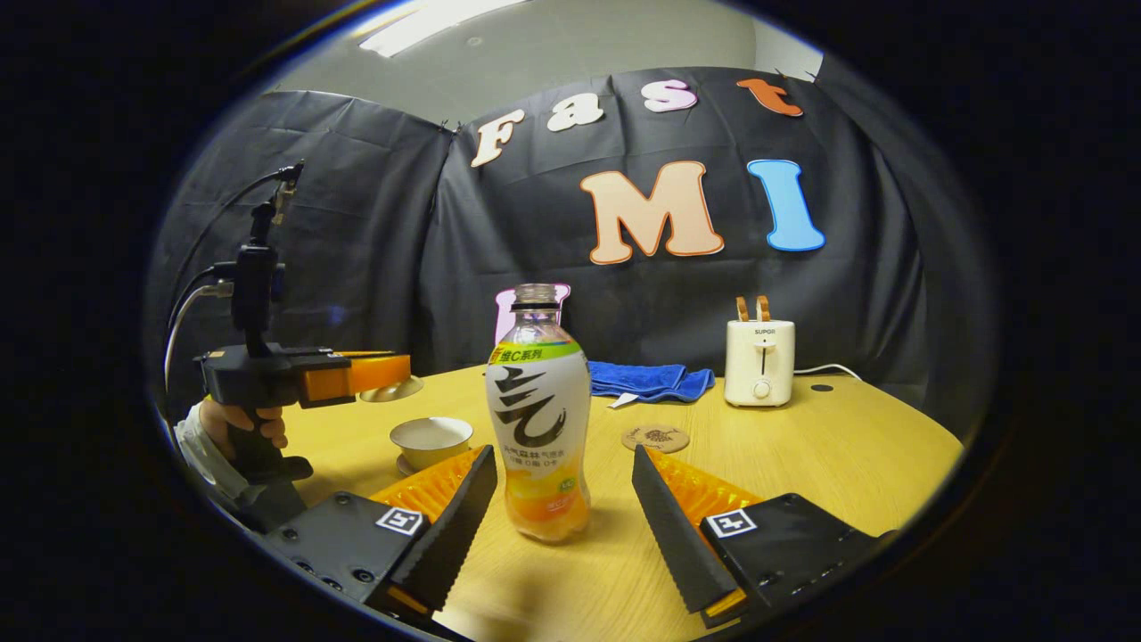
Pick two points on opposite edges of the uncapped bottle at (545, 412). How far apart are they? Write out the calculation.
Actual size ≈ 5.5 cm
Edge pixels: (490, 415), (589, 411)
Size in pixels = √((589 − 490)² + (415 − 411)²) = 99 px
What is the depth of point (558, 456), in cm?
14.9
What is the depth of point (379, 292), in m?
0.964
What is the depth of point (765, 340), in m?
0.396
